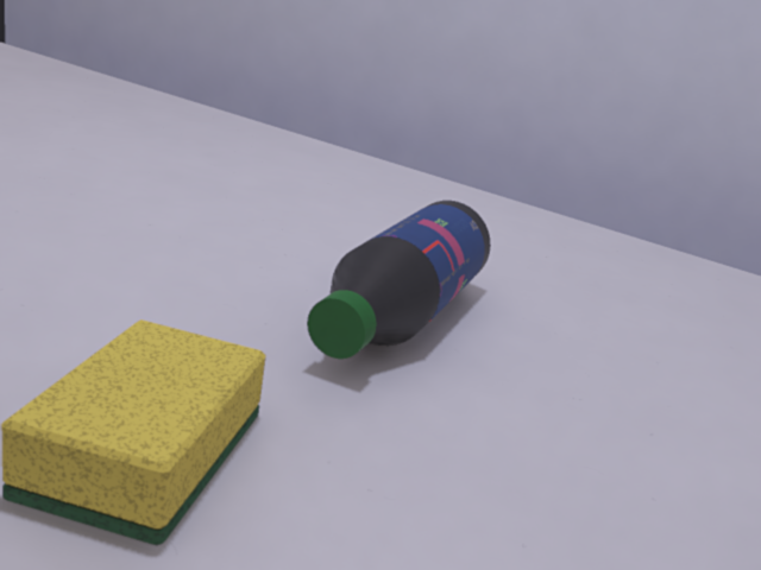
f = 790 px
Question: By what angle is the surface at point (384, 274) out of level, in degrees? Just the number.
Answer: 30

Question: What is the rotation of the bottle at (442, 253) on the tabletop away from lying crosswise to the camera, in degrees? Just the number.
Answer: 67

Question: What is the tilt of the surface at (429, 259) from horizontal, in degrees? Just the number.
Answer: 41

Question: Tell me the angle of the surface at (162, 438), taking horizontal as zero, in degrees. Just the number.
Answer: 0

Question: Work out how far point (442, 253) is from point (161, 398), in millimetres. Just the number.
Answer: 195

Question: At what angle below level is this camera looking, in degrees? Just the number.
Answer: 22

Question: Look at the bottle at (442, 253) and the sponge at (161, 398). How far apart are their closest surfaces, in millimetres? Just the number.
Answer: 45

